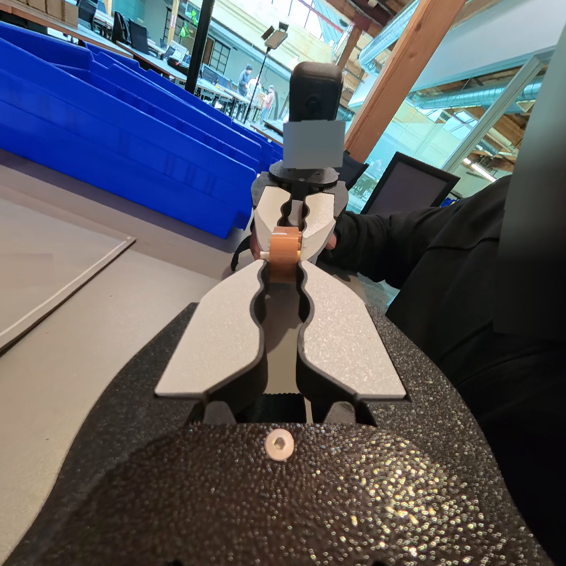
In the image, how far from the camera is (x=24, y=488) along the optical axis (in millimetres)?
99

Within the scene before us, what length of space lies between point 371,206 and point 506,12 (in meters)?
3.763

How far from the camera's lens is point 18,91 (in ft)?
0.717

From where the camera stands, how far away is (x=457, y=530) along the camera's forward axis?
0.039m

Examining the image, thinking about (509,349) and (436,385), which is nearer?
(436,385)

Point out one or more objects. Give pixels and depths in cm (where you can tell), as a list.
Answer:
- dark screen [410,187]: 84.8 cm
- grey table [92,352]: 14.8 cm
- flat grey board [46,260]
- brown brick assembly [283,257]: 13.3 cm

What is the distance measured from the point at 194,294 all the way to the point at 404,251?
0.351 metres

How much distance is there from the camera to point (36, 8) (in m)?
1.647

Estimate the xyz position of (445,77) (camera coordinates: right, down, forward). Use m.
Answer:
(2.274, -2.863, 3.316)

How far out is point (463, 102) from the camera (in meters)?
3.610

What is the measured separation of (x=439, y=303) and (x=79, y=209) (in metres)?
0.413

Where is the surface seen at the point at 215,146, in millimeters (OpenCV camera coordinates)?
(-121, -243, 422)

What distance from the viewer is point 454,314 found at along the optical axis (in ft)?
0.871

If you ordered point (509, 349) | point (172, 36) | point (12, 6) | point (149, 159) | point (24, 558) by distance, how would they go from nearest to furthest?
point (24, 558) < point (509, 349) < point (149, 159) < point (12, 6) < point (172, 36)

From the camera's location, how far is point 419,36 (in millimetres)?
1255

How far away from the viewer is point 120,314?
0.176 metres

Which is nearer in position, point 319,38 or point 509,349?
point 509,349

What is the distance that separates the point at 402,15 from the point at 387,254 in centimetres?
479.3
